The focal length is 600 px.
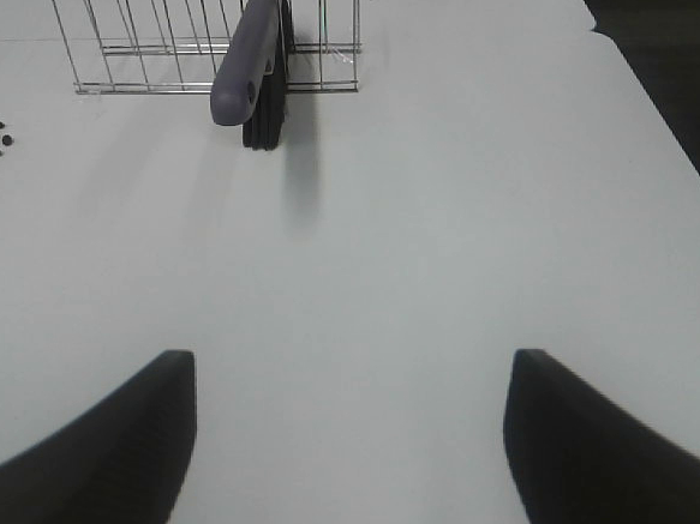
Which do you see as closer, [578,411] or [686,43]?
[578,411]

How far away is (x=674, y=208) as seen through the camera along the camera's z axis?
0.505 m

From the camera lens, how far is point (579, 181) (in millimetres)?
528

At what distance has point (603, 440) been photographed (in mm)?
85

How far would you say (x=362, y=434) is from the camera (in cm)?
38.0

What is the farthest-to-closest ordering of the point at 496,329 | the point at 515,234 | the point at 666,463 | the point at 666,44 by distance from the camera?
the point at 666,44
the point at 515,234
the point at 496,329
the point at 666,463

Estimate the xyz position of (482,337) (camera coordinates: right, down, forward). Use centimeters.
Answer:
(9.3, 5.3, 42.5)

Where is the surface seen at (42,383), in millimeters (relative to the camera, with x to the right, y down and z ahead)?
(-205, 81, 409)

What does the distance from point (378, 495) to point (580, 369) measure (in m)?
0.159

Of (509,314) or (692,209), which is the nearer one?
(509,314)

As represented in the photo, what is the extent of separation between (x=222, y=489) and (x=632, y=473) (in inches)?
12.70

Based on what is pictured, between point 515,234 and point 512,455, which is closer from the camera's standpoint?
point 512,455

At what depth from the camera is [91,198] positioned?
527 mm

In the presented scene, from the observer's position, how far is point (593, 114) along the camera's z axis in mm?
593

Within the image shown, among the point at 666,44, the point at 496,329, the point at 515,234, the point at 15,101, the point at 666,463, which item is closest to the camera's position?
the point at 666,463

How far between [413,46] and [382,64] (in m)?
0.053

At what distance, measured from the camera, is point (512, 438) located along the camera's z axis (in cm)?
11.9

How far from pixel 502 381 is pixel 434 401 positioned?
0.158ft

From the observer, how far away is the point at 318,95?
2.055 ft

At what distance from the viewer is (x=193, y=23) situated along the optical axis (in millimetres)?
678

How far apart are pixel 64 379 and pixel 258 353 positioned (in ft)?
0.425

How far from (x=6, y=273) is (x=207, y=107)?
252 mm

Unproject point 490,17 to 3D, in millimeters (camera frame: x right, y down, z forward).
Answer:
(172, -300, 728)
